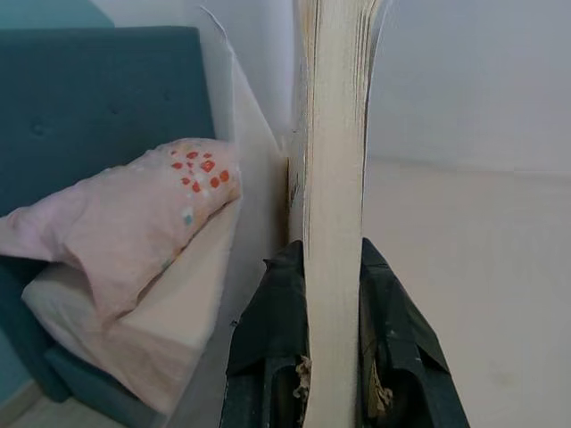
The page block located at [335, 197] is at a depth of 77 millimeters.
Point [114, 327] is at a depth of 642 millimeters.
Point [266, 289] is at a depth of 71 millimeters.
